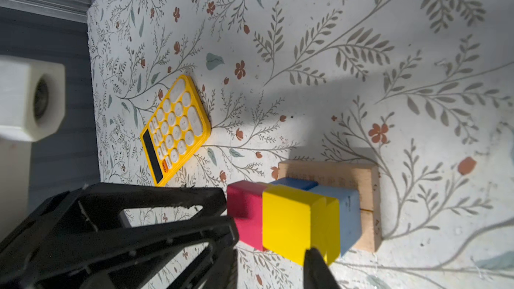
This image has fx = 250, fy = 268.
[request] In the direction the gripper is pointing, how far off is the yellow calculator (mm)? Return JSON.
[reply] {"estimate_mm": 211}
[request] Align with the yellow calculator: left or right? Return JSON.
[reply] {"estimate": "left"}
